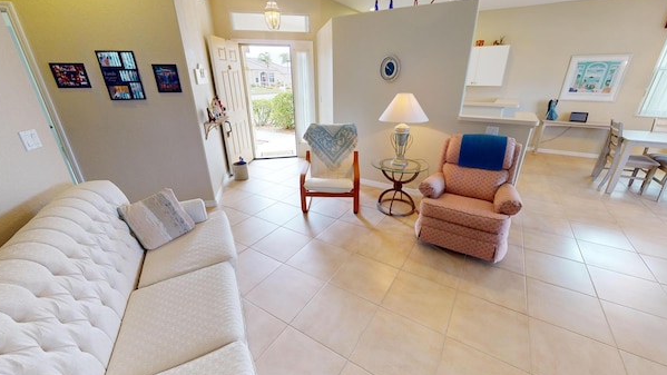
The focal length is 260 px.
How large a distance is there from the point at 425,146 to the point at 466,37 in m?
1.20

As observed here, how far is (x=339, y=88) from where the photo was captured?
11.8 ft

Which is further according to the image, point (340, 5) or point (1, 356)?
point (340, 5)

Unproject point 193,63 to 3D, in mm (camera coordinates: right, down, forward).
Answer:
(-1530, -1350, 2900)

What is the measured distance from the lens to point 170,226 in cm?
182

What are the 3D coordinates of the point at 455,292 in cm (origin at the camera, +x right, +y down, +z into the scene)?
(90, 77, 188)

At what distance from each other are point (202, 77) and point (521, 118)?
12.3 ft

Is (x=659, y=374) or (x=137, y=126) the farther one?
(x=137, y=126)

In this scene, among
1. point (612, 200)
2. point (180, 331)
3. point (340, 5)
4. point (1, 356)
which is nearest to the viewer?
point (1, 356)

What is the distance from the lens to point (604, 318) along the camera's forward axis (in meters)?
1.65

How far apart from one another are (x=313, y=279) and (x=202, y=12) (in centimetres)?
382

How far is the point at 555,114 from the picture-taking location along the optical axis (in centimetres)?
484

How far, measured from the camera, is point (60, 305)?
40.1 inches

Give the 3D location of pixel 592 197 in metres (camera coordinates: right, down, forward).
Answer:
(3.35, 0.13, 3.28)

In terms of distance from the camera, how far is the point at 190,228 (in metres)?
1.90

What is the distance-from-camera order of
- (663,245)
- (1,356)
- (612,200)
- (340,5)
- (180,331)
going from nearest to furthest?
1. (1,356)
2. (180,331)
3. (663,245)
4. (612,200)
5. (340,5)

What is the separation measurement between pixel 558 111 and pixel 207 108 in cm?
613

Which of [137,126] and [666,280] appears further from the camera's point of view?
[137,126]

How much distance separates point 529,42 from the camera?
479cm

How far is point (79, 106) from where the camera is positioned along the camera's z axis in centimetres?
259

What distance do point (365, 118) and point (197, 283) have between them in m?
2.83

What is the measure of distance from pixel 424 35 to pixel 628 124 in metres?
4.56

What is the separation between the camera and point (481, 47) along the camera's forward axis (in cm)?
500
